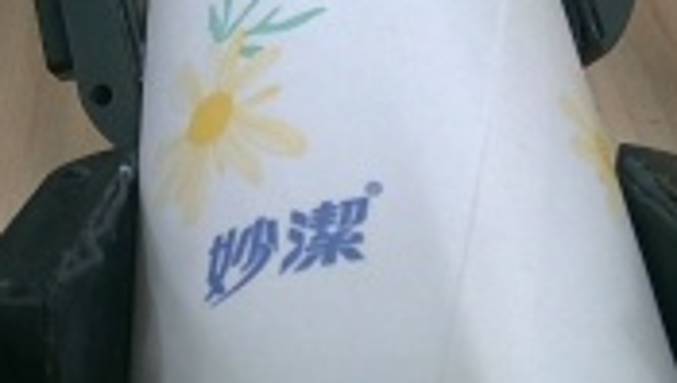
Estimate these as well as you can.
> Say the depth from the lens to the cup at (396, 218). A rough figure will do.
about 7 cm
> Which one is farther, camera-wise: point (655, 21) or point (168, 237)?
point (655, 21)
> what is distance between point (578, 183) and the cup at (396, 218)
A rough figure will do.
about 2 cm
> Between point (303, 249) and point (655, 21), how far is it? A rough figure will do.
about 20 cm
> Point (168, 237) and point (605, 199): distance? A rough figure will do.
about 4 cm
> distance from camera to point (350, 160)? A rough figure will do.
about 7 cm
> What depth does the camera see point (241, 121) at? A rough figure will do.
about 8 cm
